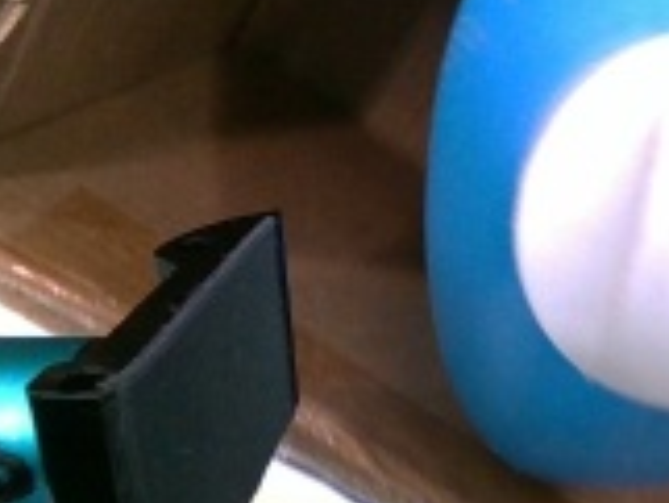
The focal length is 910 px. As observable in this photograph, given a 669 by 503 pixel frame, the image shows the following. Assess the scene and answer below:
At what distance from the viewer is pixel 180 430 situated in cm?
7.8

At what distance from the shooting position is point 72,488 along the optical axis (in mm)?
71

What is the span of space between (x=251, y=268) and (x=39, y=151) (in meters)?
0.055

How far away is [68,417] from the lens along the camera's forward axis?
0.227 ft

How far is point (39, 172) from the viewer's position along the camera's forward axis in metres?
0.130

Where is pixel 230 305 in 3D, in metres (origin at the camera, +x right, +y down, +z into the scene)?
(-0.009, 0.005, 0.088)

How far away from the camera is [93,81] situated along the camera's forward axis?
0.152 meters

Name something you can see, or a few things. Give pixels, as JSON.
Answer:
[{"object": "blue plastic bottle", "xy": [633, 143]}]

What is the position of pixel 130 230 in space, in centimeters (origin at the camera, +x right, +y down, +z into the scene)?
(-2.7, -0.3, 13.3)

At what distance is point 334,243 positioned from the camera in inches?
6.88

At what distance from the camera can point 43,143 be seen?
0.138 metres

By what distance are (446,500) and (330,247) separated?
0.207 ft

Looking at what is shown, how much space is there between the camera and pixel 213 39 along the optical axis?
0.225 m
